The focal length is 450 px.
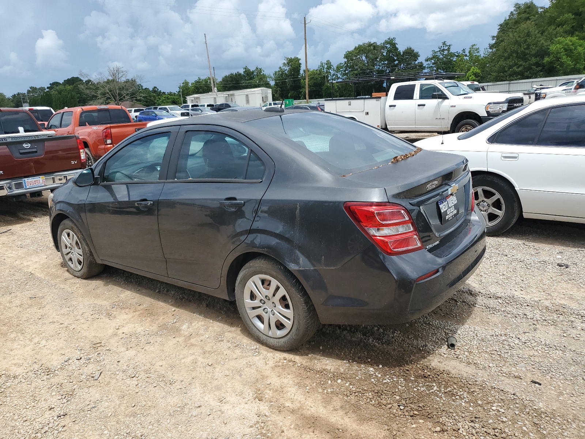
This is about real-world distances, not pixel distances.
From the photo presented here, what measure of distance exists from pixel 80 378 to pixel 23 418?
1.43ft

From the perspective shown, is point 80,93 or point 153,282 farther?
point 80,93

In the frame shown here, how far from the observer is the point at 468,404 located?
267 centimetres

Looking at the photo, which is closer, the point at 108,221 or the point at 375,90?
the point at 108,221

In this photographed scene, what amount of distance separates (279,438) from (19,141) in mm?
7390

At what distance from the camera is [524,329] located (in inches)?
135

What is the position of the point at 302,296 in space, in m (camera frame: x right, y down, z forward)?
(0.07, 0.52, 3.04)

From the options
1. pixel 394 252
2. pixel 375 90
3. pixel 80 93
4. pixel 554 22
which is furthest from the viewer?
pixel 80 93

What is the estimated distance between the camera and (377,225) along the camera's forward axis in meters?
2.70

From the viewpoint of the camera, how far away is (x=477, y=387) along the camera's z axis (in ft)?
9.21

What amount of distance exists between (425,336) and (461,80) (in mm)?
53102

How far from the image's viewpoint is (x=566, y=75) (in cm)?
4322

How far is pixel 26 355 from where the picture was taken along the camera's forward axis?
3.57 m

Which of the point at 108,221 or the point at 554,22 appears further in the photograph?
the point at 554,22

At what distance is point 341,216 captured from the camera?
9.12ft

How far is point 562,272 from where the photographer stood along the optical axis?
4387 millimetres

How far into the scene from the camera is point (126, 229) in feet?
13.7

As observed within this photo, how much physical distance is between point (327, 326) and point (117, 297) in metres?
2.24

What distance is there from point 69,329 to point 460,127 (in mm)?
11864

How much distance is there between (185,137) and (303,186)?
133cm

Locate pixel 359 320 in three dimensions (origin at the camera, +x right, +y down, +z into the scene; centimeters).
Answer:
(44, 66, 293)

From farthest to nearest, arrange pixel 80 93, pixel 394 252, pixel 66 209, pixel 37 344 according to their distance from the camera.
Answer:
1. pixel 80 93
2. pixel 66 209
3. pixel 37 344
4. pixel 394 252

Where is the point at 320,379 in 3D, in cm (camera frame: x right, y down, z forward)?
(19, 108, 303)
